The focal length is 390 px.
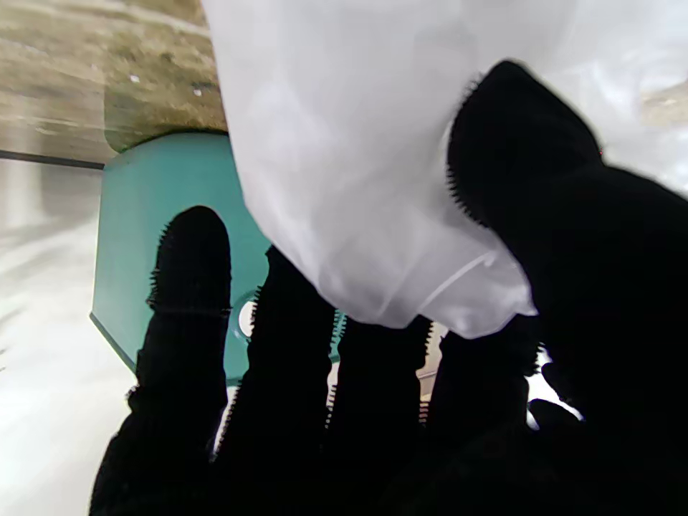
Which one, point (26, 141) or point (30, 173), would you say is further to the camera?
point (30, 173)

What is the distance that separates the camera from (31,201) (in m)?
0.454

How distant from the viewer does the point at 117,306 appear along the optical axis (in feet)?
0.951

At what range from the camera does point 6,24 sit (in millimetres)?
114

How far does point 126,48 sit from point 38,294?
47.1 centimetres

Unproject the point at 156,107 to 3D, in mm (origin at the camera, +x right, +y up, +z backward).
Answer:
(-91, 73, -193)

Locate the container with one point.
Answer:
(153,236)

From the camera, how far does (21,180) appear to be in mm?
447

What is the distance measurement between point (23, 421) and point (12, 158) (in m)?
0.315

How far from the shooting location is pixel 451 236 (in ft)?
0.269

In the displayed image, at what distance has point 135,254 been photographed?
0.261 metres

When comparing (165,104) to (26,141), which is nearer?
(165,104)

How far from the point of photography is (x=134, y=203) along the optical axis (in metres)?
0.264

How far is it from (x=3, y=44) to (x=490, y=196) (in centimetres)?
16.2

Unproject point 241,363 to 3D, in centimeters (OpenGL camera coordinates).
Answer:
(-6.0, -6.1, -23.0)

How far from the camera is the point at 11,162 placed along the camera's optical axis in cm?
44.0

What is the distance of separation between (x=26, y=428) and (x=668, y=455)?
646 mm

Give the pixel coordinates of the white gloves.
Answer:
[368, 171]

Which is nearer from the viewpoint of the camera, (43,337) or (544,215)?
(544,215)
